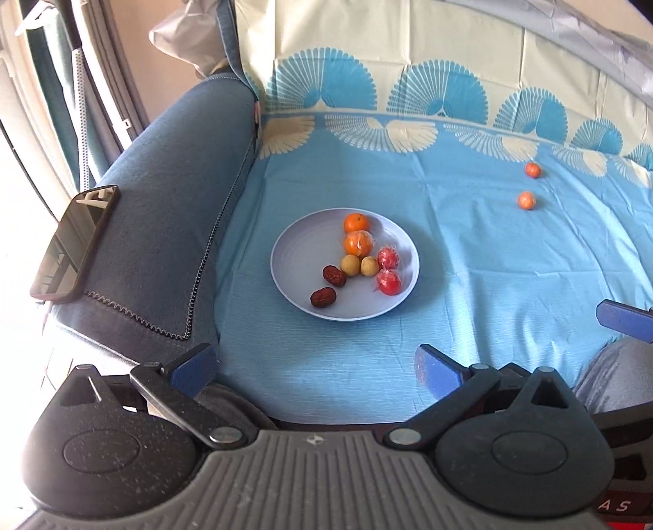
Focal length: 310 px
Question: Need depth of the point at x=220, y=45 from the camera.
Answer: 23.5 inches

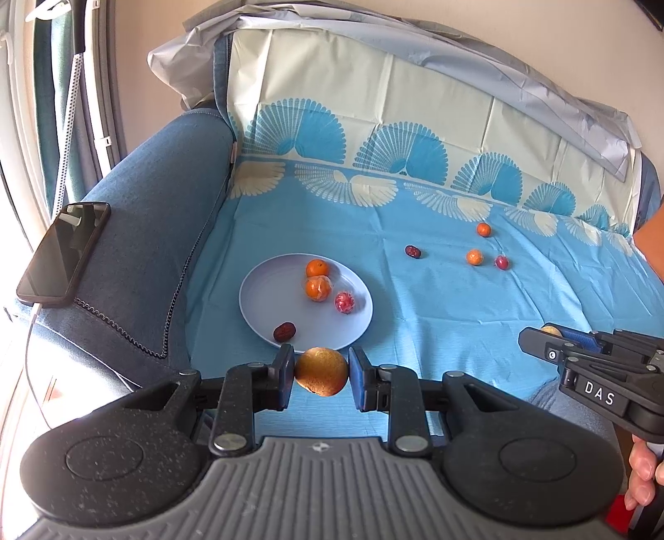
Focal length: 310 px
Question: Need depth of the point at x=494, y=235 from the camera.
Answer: 28.3 inches

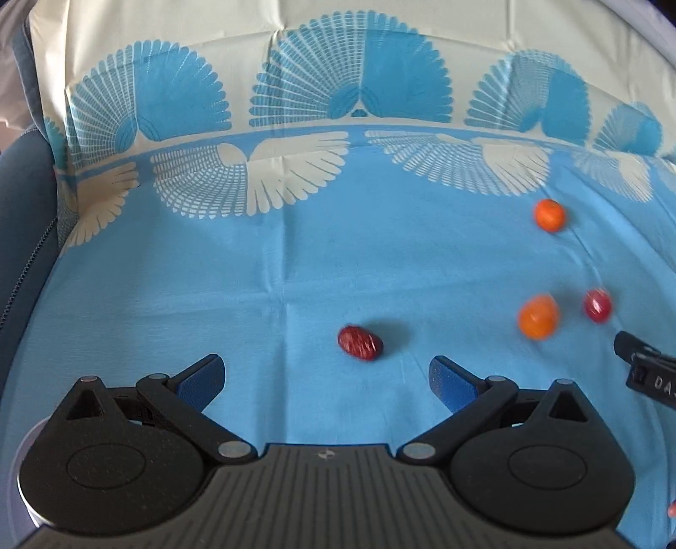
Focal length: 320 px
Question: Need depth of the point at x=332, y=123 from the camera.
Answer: 15.2 inches

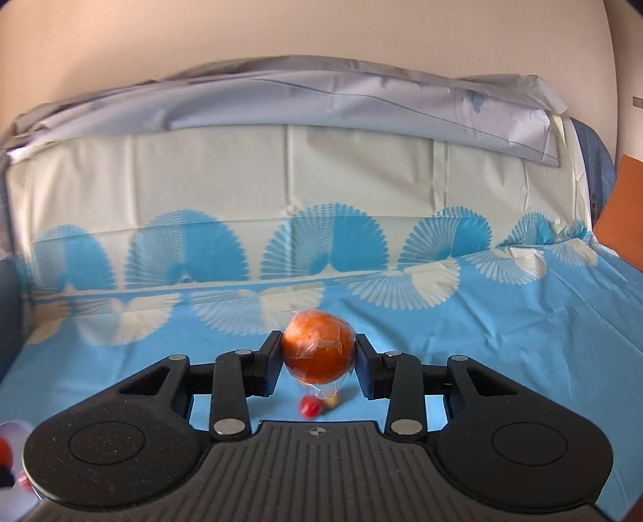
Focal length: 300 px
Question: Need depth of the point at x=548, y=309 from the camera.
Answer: 19.0 inches

